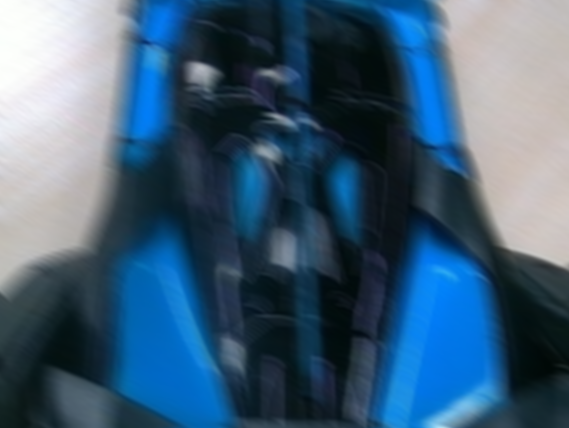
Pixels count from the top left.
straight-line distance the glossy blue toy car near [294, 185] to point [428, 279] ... 2.2 centimetres.
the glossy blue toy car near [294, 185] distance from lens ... 7.8 centimetres.
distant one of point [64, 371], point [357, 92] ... Point [357, 92].
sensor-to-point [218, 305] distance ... 7.2 centimetres.
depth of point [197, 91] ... 8.7 centimetres.
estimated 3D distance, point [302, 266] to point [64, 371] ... 3.2 centimetres.
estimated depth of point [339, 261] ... 7.5 centimetres.
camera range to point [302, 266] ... 7.4 centimetres.
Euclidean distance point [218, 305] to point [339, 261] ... 1.7 centimetres.
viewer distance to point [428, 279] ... 7.7 centimetres.
